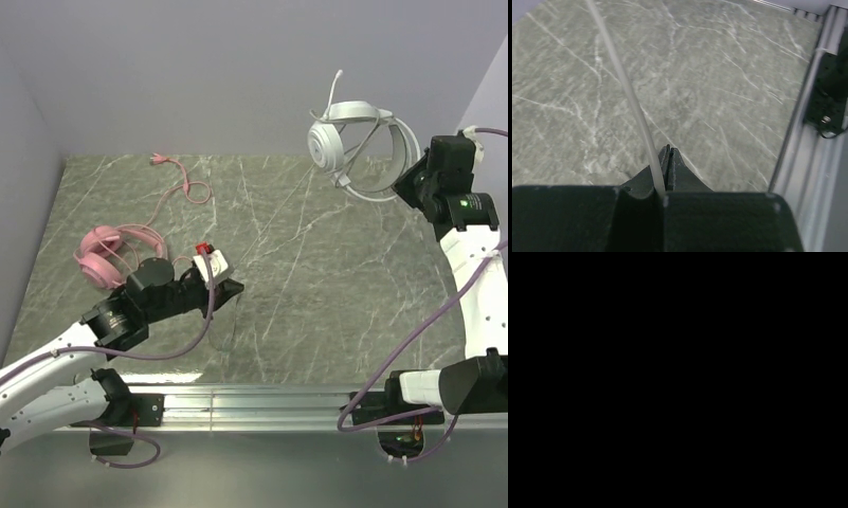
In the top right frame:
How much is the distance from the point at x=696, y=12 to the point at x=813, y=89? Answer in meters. Around 0.347 m.
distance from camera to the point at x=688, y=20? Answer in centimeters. It's 52.8 cm away.
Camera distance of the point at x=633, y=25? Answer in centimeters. About 52.1 cm from the camera.
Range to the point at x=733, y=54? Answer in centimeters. The camera is 47.7 cm from the point at x=733, y=54.
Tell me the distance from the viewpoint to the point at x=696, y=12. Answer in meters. It's about 0.543 m away.
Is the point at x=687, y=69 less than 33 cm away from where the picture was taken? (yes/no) no
